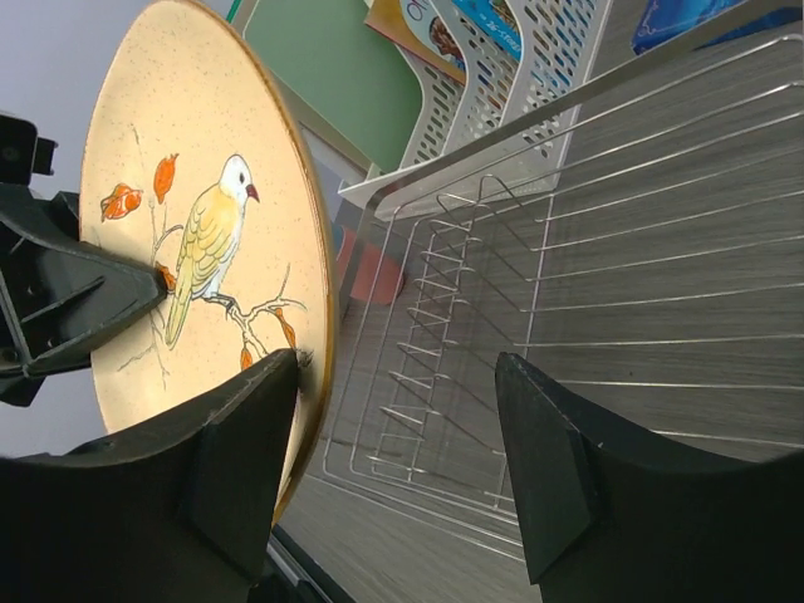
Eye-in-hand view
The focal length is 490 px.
If this photo were printed on thin paper, held up to a light and viewed from the back, on which side would the beige plate located at (x=199, y=189) be: left or right?
Answer: right
Which way, left or right, should you tell someone standing in front of the camera and facing it to turn so the beige plate located at (x=199, y=189) is straight ahead?
Answer: right
